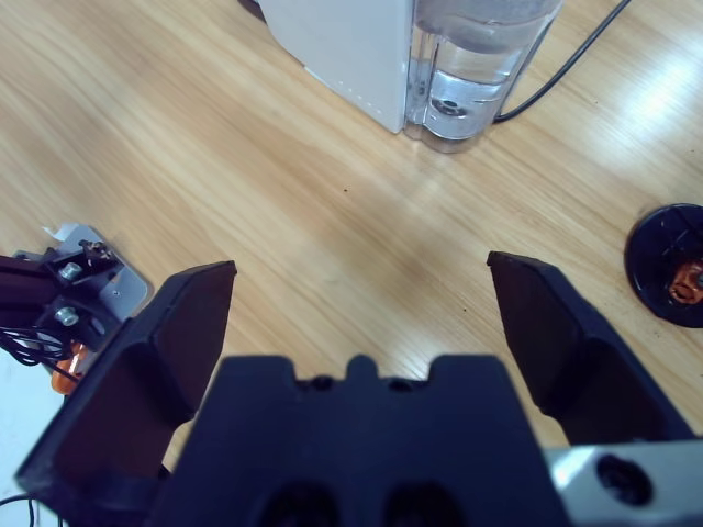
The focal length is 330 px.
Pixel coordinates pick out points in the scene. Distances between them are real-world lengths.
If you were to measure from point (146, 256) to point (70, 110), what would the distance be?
20.7cm

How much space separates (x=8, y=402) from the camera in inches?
12.56

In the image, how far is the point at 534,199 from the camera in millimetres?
305

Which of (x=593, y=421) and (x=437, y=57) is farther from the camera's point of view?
(x=437, y=57)

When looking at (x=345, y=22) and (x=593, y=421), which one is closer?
(x=593, y=421)

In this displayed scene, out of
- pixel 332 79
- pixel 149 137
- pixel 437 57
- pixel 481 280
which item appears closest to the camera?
pixel 437 57

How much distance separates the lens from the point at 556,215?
0.301 metres

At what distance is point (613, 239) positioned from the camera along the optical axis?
0.294m

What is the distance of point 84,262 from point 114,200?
79mm

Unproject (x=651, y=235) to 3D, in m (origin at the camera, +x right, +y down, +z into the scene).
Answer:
(0.256, -0.038, 0.283)

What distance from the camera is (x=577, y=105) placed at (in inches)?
12.36

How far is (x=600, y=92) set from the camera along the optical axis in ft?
1.030

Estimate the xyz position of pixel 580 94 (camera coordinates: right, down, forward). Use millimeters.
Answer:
(215, -180, 315)

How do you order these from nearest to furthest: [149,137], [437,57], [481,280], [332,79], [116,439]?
[116,439], [437,57], [481,280], [332,79], [149,137]

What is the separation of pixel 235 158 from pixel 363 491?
0.354m

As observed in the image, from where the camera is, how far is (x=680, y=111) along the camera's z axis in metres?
0.305

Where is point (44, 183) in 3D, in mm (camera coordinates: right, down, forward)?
(-347, -104, 349)

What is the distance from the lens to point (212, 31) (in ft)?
1.179

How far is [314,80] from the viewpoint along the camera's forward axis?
341 mm

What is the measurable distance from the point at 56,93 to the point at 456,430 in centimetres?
54.1

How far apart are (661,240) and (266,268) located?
35.7cm

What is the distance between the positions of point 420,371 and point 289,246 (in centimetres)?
16.9
